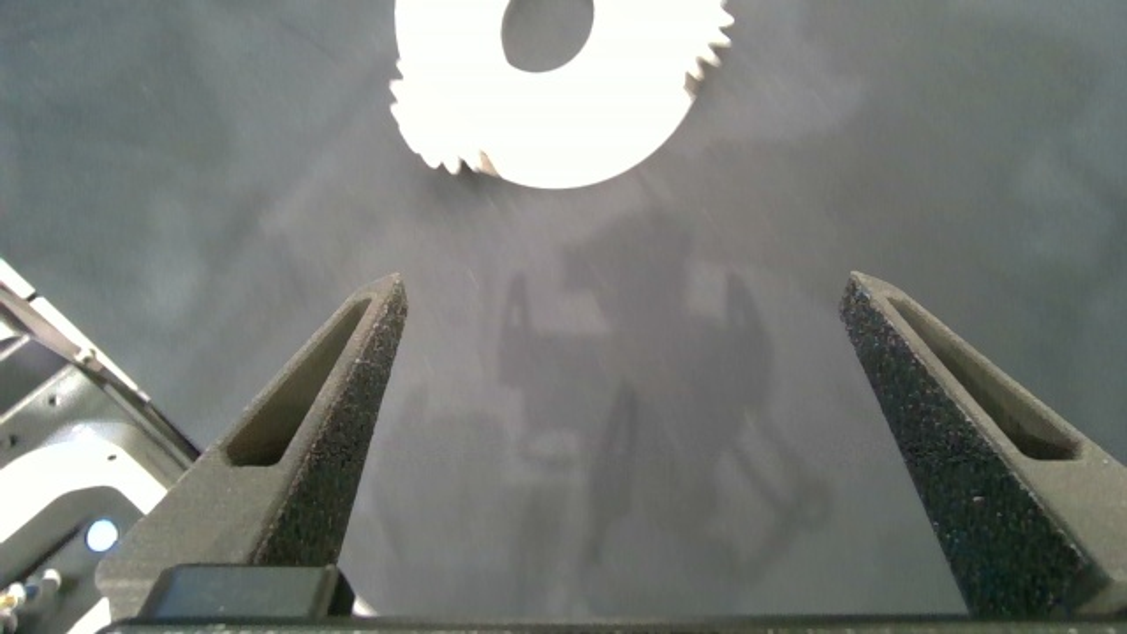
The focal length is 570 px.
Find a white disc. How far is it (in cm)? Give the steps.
Location: (548, 106)
Opposite edges: (393, 95), (694, 95)
Size in the image = 694 - 393 = 301 px
Actual size ≈ 14.3 cm
Distance from the camera = focal length * actual size / size in the image = 570 * 14.3 / 301 = 27.1 cm
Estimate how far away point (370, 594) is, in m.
0.321
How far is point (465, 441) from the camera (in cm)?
30.2
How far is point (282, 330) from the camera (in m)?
0.309
